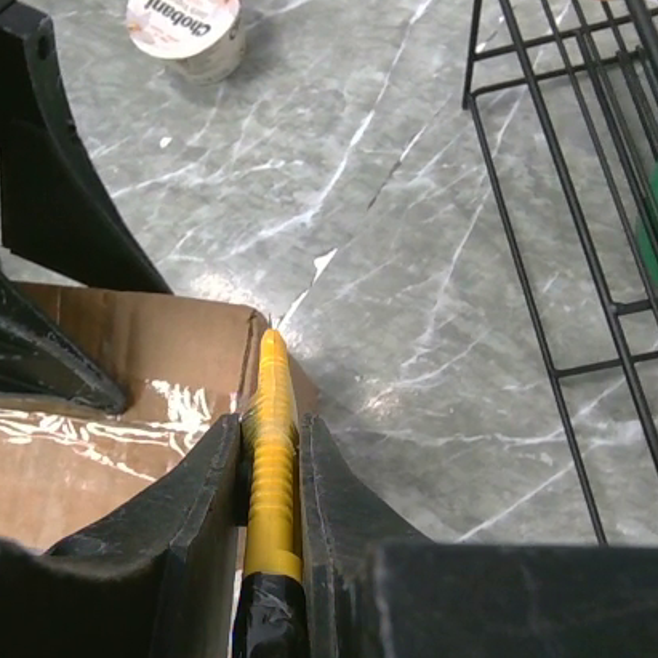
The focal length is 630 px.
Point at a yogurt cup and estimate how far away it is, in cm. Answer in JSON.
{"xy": [181, 13], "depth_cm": 47.9}
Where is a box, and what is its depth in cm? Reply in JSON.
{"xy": [26, 469], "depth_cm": 23.7}
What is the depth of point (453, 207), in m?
0.45
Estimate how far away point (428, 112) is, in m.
0.47
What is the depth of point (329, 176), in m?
0.48
